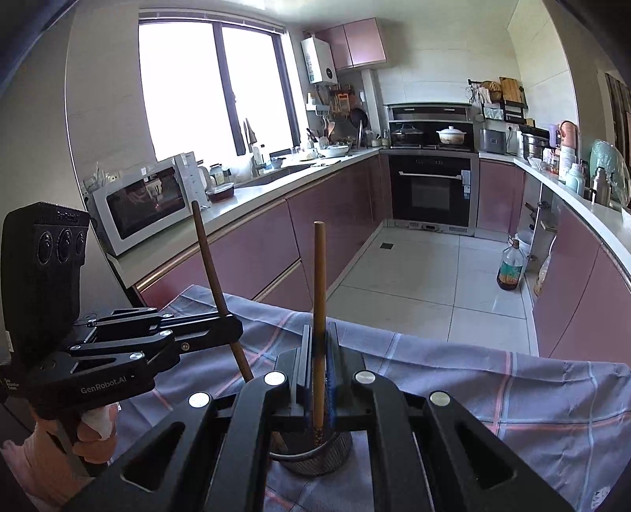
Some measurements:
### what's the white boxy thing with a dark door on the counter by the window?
it's a microwave oven.

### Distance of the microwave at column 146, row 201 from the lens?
Roughly 67.2 centimeters from the viewpoint.

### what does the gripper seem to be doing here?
handling a stick in a mesh cup

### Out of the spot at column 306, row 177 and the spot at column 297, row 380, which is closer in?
I'd say the spot at column 297, row 380.

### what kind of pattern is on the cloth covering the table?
plaid stripes

